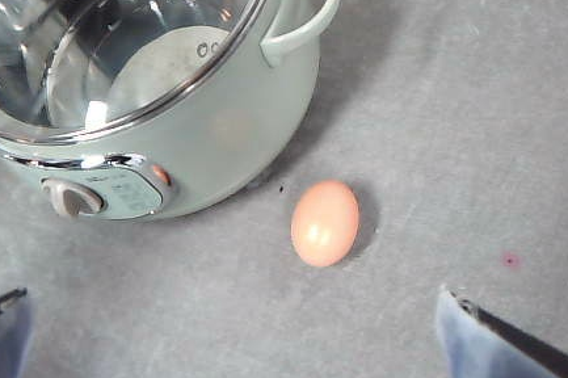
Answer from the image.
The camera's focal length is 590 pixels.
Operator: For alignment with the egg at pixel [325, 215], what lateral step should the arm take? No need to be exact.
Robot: Best guess: 5 cm to the right.
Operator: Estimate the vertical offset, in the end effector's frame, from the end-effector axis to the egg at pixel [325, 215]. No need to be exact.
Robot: The gripper should go 8 cm down.
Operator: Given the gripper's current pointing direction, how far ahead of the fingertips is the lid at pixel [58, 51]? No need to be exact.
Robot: The lid at pixel [58, 51] is 35 cm ahead.
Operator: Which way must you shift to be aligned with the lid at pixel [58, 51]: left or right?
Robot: Left, that's it.
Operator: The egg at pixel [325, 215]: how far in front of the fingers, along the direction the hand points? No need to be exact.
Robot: That'd be 22 cm.
